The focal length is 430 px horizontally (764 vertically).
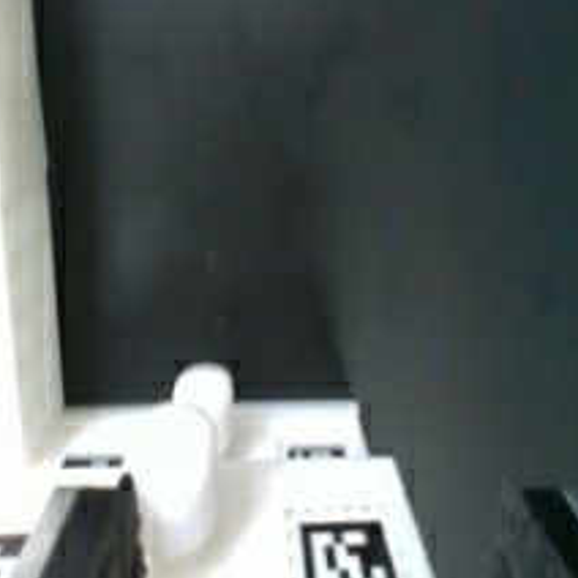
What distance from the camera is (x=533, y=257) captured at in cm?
16.8

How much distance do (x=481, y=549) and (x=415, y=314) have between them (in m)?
0.070

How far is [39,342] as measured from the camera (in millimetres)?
148

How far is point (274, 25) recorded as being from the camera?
14.8cm

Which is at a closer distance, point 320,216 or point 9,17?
point 9,17

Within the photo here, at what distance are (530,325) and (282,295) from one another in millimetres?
99

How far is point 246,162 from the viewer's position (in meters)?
0.155

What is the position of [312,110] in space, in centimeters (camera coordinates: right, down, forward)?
(0.8, -3.6, 15.4)

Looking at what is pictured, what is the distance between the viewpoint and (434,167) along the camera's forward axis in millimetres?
160

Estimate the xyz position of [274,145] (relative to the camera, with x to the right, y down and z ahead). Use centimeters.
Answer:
(-0.5, -2.9, 15.5)

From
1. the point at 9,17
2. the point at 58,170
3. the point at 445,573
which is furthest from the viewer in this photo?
the point at 445,573

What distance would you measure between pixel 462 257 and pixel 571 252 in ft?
0.142

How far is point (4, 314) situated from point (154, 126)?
5.7cm

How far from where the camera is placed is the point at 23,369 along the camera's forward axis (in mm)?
138

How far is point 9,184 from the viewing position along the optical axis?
13.0cm

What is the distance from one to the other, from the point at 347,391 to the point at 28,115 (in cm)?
12.5

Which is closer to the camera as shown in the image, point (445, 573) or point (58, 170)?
point (58, 170)

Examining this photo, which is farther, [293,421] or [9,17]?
[293,421]

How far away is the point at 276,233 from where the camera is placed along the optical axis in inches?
6.31

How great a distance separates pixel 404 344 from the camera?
17.1 cm

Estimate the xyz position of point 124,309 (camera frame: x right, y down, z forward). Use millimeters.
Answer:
(-62, 4, 161)

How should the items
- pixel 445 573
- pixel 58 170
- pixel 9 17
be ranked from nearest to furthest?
pixel 9 17 < pixel 58 170 < pixel 445 573

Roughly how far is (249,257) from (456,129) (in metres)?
0.081
